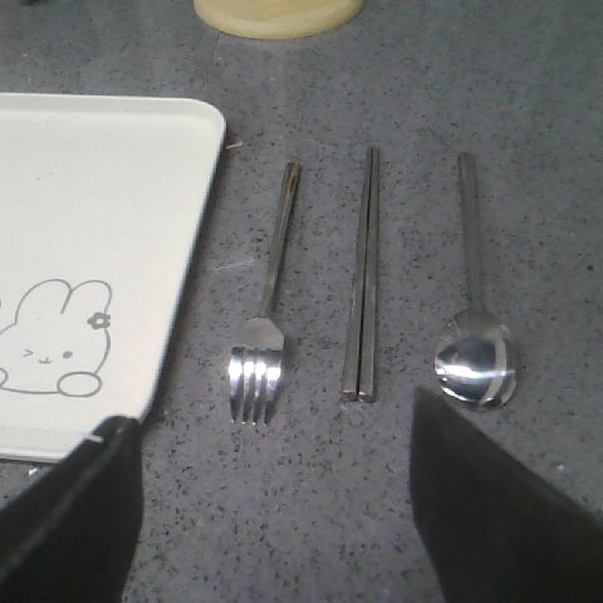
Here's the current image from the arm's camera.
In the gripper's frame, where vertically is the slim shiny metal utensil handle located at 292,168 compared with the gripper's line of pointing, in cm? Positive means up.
0.5
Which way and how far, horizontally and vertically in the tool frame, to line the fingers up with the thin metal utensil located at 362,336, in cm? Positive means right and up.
(4.2, -5.7)
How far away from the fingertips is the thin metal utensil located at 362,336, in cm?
18.9
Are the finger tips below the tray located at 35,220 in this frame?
yes
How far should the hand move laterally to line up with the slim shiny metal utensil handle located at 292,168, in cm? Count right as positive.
1.0
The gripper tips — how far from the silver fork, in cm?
17.6
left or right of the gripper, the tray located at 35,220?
left
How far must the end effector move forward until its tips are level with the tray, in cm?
25.9
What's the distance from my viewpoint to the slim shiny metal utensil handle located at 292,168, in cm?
38.5
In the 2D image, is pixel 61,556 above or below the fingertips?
below
